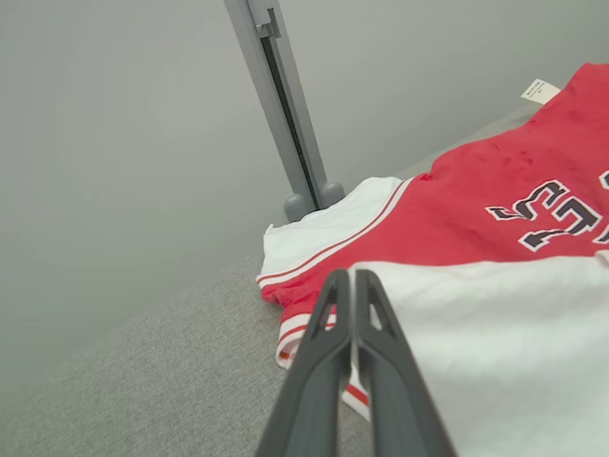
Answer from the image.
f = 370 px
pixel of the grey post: x=277, y=91
